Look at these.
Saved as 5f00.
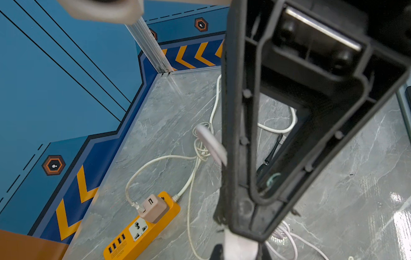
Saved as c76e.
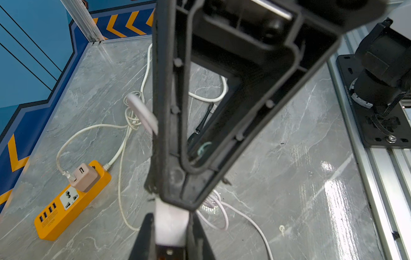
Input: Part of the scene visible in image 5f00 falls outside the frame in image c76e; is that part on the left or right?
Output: left
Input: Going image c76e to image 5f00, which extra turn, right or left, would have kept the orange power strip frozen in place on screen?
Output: right
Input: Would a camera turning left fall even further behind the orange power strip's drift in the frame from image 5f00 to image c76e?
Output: no
